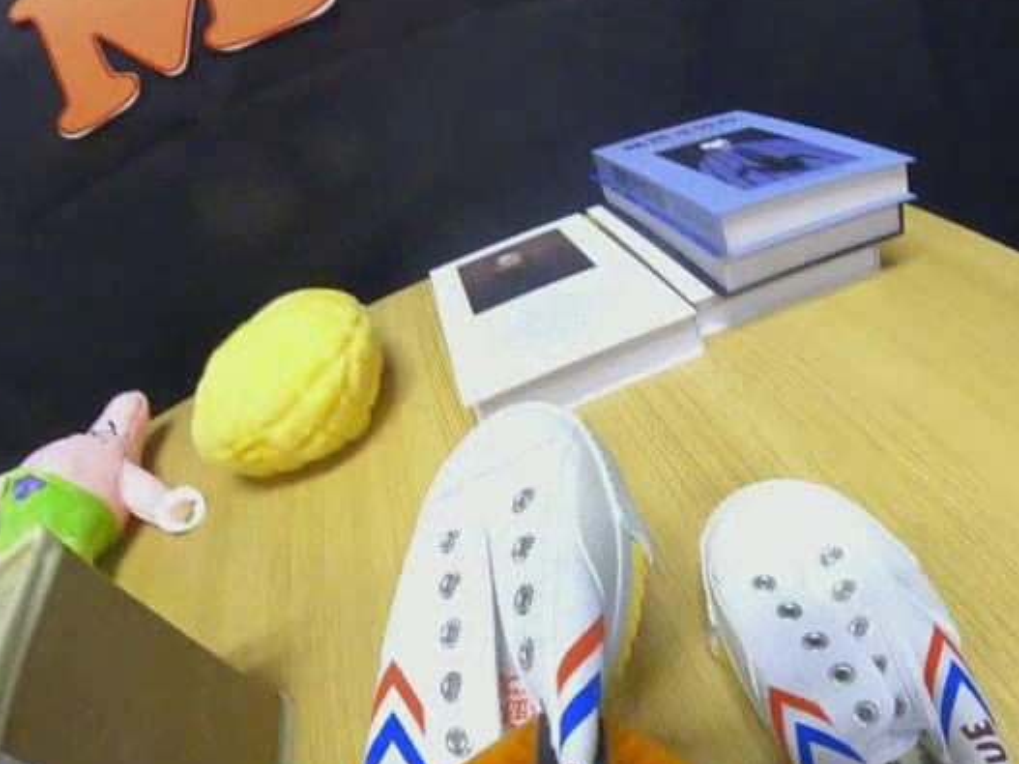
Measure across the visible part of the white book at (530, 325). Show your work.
Physical size: about 16.4 cm
Edge pixels: (449, 357), (657, 276)
Apparent size = sqrt((657 - 449)^2 + (357 - 276)^2) = 223 px
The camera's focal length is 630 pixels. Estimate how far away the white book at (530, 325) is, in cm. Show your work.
Distance from the camera = focal length * physical size / apparent size = 630 * 16.4 / 223 = 46.3 cm
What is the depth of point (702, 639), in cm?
26.5
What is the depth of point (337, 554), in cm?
37.0
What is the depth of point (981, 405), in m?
0.31
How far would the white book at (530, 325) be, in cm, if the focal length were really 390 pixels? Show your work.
Distance from the camera = focal length * physical size / apparent size = 390 * 16.4 / 223 = 28.7 cm
